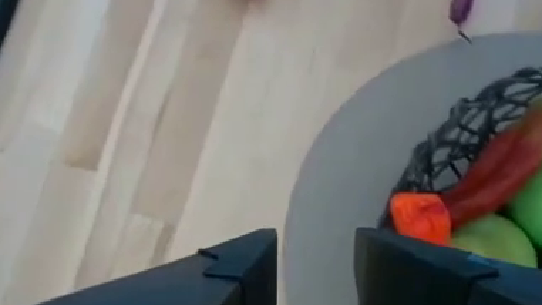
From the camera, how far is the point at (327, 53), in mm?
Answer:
420 mm
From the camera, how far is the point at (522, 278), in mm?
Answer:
61 mm
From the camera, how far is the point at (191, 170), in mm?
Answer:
411 mm
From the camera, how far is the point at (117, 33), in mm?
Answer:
453 mm
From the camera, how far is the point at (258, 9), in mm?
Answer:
440 mm
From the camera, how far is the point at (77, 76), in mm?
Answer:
448 mm
